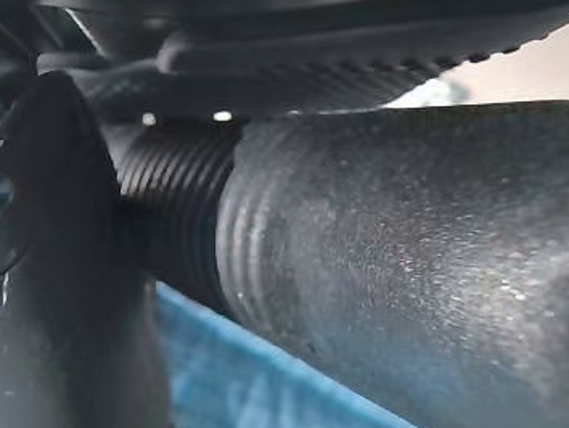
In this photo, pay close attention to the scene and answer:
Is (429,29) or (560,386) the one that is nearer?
(560,386)

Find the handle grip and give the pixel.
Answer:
(436, 275)

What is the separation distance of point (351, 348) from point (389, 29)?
0.037 m

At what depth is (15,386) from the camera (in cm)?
5.4

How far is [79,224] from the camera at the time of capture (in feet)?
0.190

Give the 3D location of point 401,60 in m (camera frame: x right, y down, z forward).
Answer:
(0.014, -0.020, 0.069)

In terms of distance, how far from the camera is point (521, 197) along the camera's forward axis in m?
0.045

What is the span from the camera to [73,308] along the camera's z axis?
0.057m

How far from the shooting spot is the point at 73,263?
57 millimetres

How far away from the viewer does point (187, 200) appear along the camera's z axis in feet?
0.215

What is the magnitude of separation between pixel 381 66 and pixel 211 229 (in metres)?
0.032

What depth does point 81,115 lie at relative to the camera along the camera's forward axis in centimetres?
5.9

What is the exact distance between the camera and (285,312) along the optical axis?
0.059 metres

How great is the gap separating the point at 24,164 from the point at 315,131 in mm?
35

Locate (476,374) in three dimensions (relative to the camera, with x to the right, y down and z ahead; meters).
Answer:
(0.017, 0.015, 0.048)
